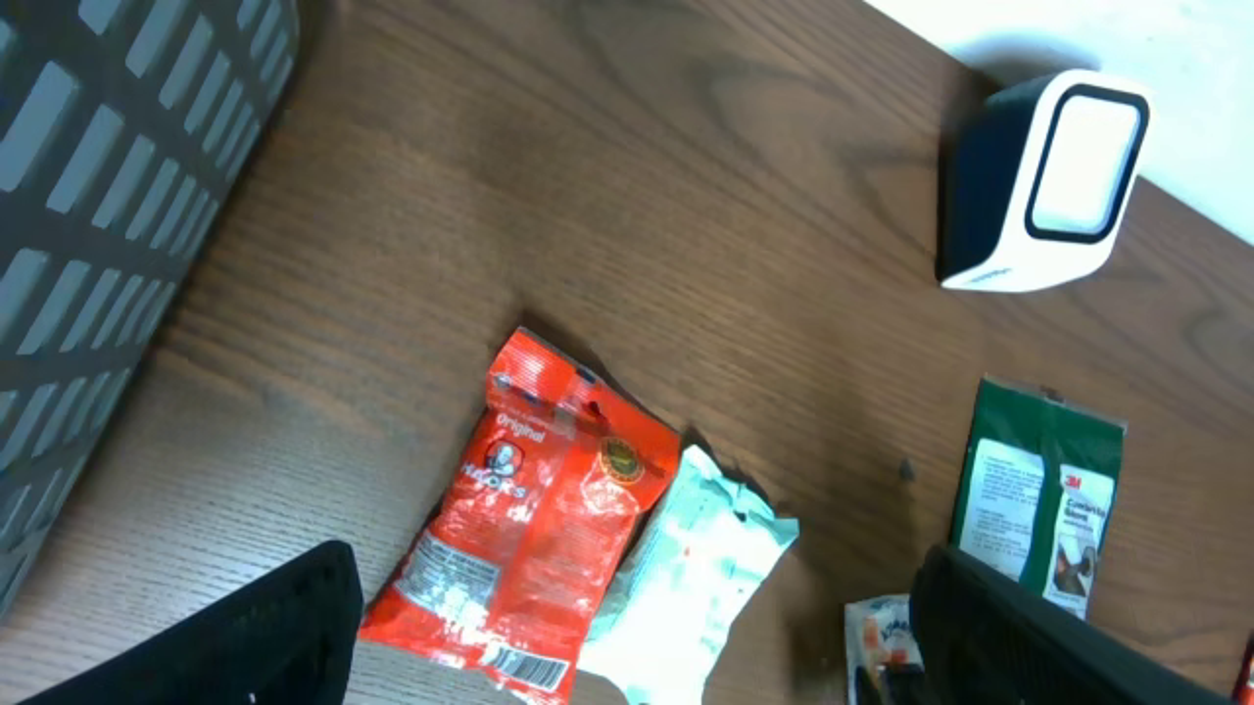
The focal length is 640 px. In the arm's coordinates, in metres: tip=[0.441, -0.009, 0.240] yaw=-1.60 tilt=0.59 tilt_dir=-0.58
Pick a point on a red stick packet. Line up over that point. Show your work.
Red stick packet: at (490, 600)
Where the gripper would land: (475, 440)
Error right in the picture ≈ 0.008 m
Error up in the picture ≈ -0.074 m
Picture right, in the arm's axes = (cos(yaw), sin(yaw)) = (cos(-1.60), sin(-1.60)) = (-0.029, -1.000)
Picture up, in the arm's axes = (-sin(yaw), cos(yaw)) = (1.000, -0.029)
Move = error right × picture right + error up × picture up = 0.008 × (-0.029, -1.000) + (-0.074) × (1.000, -0.029) = (-0.074, -0.006) m
New position = tip + move = (0.441, -0.009) + (-0.074, -0.006) = (0.367, -0.015) m
Distance to move = √((-0.074)² + (-0.006)²) = 0.074 m
Lined up before moving (within 0.02 m)? 0.074 ≥ 0.02, so no
